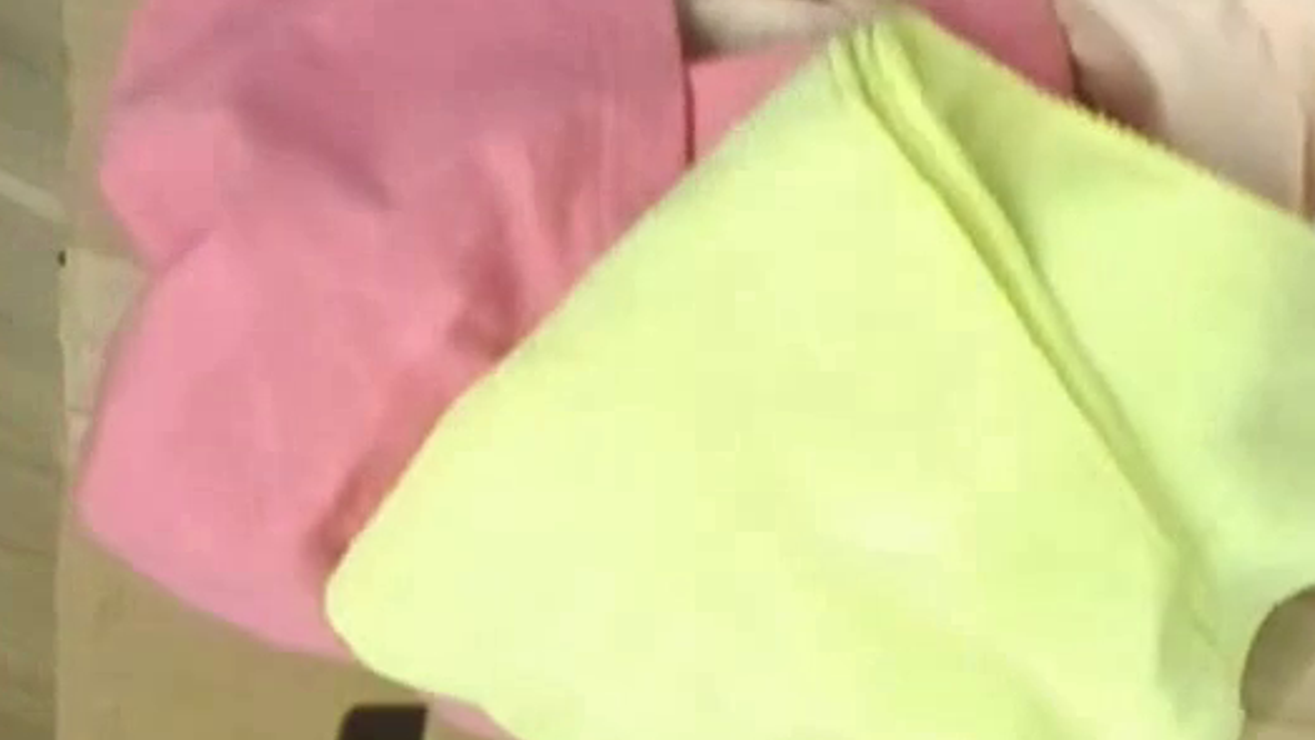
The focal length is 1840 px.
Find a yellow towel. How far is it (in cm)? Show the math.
Position in the image: (859, 528)
Edge pixels: (595, 268), (1237, 735)
Span in pixels = √((1237 - 595)² + (735 - 268)²) = 794 px
Actual span ≈ 16.6 cm
Distance from the camera = focal length · actual span / span in pixels = 1840 · 16.6 / 794 = 38.5 cm
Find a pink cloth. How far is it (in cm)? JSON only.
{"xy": [402, 131], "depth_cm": 36.1}
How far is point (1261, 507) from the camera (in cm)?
36.1
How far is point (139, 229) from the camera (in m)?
0.367
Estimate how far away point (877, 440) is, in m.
0.351
